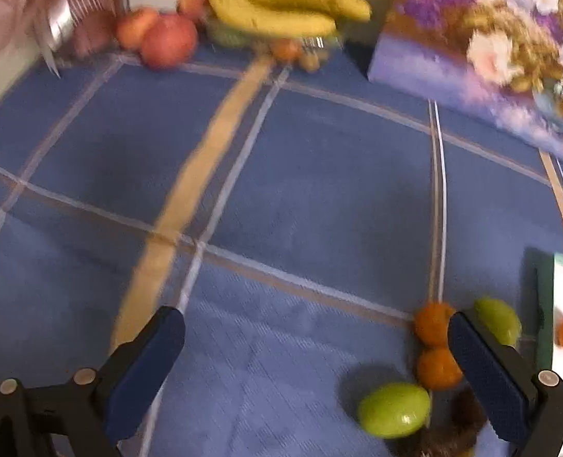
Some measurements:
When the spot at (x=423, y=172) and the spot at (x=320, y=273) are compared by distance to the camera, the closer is the spot at (x=320, y=273).
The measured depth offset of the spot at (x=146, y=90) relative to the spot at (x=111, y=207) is 74 mm.
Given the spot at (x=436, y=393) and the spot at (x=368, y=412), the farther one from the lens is the spot at (x=436, y=393).
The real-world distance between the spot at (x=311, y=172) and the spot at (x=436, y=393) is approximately 217 mm.
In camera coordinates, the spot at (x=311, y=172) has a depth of 282 mm.
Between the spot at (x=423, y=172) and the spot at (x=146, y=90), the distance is 322 mm.
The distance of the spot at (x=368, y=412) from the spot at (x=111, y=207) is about 253 mm.
